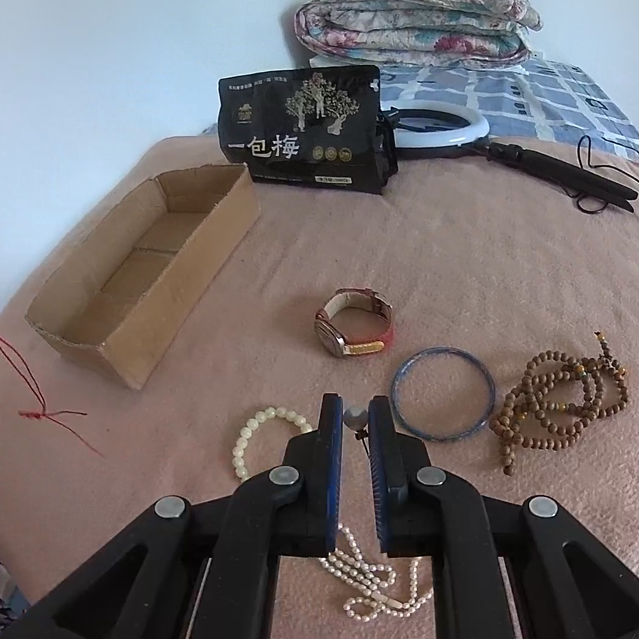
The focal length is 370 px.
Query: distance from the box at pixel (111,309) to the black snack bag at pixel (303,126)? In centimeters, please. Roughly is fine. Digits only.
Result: 31
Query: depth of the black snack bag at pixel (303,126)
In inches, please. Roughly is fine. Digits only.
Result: 16
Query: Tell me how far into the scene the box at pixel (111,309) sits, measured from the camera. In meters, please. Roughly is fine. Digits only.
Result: 0.34
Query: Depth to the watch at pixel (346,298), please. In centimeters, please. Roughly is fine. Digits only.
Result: 30
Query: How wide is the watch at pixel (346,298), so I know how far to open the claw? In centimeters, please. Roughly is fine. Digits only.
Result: 6
